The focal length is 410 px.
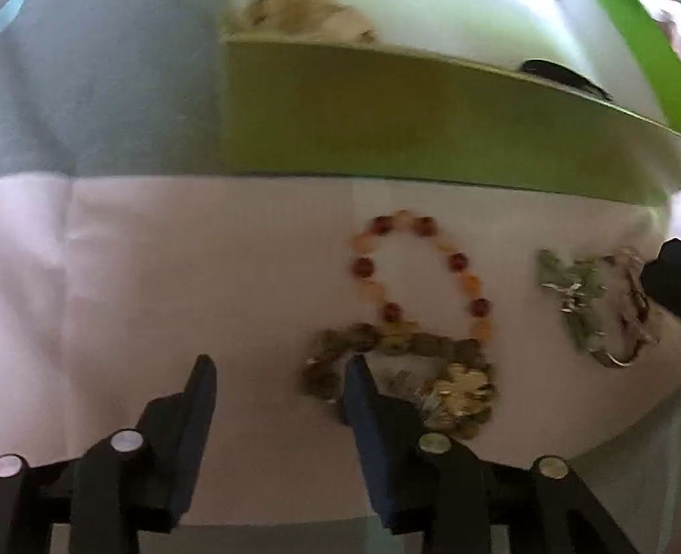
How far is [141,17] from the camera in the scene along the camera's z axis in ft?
0.549

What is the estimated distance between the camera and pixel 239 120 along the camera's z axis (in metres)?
0.122

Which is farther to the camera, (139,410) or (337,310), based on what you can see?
(337,310)

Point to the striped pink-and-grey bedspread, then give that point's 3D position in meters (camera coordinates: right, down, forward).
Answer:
(26, 272), at (-0.119, -0.001, 0.124)

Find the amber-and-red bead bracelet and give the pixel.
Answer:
(418, 272)

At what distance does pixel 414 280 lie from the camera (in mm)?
161

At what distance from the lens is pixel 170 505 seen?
0.060 m

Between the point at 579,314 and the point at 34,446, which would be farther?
the point at 579,314

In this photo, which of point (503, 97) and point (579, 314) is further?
point (579, 314)

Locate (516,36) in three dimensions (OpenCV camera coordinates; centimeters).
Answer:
(12.9, -16.2, 23.0)

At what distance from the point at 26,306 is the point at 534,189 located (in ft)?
0.764

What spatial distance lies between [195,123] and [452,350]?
14.1 cm

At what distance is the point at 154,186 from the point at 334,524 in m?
0.146

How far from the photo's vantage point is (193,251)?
143 mm

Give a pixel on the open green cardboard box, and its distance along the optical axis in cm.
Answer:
(412, 132), 13.7 cm

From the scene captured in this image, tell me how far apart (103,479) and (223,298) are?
8.8 cm

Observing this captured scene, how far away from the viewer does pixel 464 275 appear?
0.548 ft

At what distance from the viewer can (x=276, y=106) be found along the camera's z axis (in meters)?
0.117

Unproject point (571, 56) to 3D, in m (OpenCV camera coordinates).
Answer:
(0.184, -0.162, 0.243)

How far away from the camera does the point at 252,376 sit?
137mm
